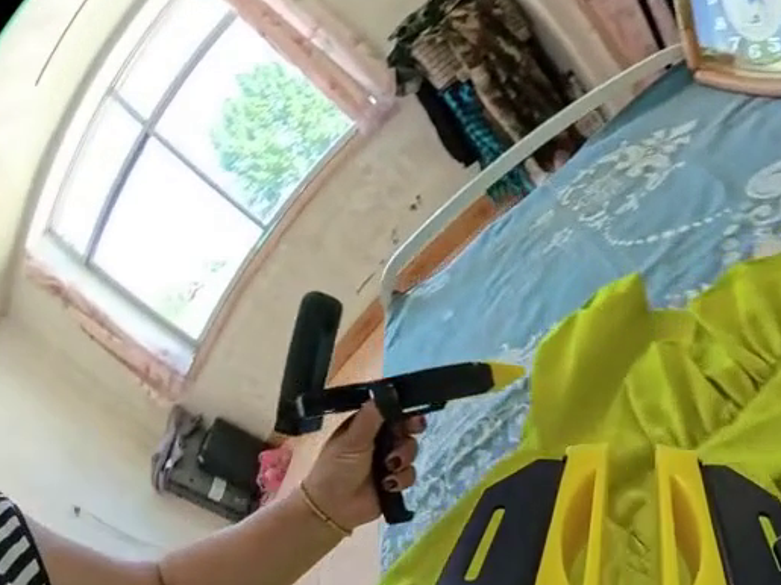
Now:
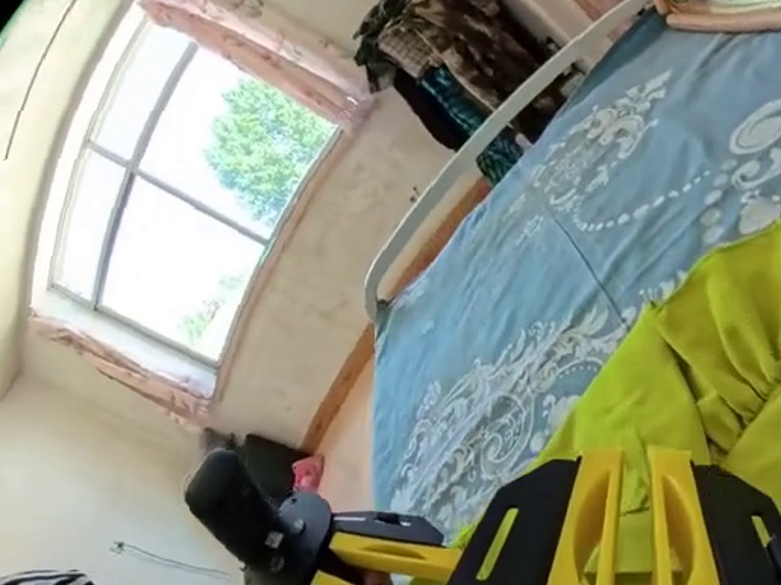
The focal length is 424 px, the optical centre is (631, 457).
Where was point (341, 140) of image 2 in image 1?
[356, 138]
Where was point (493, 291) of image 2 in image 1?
[522, 288]
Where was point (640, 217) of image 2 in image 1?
[667, 239]
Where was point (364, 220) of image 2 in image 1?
[365, 220]
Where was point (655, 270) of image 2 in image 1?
[681, 281]
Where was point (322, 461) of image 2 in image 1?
[289, 454]
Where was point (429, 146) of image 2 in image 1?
[439, 157]
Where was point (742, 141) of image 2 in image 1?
[757, 188]
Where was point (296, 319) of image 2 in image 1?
[282, 308]
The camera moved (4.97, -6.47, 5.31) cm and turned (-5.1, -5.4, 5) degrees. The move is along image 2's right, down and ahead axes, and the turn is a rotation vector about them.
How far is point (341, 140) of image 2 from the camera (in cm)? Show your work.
Match in image 1: (356, 138)
Lens distortion: too large to triangulate
Depth ≈ 170.2 cm
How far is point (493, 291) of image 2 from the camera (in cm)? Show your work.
Match in image 1: (522, 288)
Lens distortion: too large to triangulate
Depth ≈ 49.0 cm
